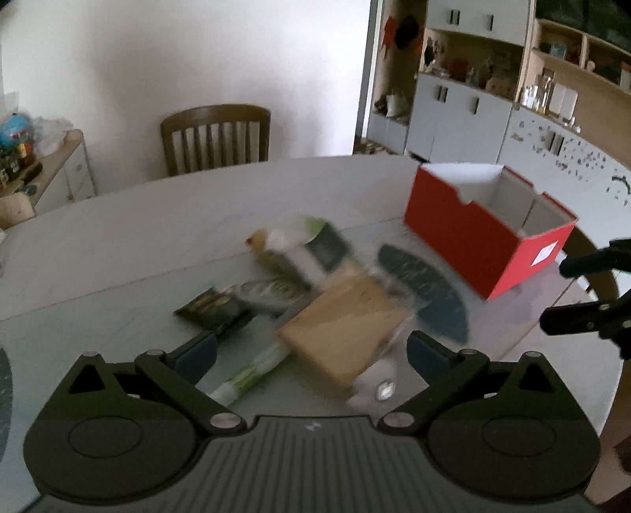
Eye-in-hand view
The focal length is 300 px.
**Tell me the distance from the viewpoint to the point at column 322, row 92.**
around 123.5 centimeters

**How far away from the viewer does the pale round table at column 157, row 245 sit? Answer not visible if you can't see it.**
around 40.2 centimeters

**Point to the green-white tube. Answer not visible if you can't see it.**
column 252, row 373

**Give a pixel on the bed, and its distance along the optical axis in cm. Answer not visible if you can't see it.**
not visible

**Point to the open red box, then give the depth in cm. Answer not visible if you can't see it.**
column 480, row 240, 35.2 centimeters

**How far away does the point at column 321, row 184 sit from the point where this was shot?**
around 58.7 centimeters

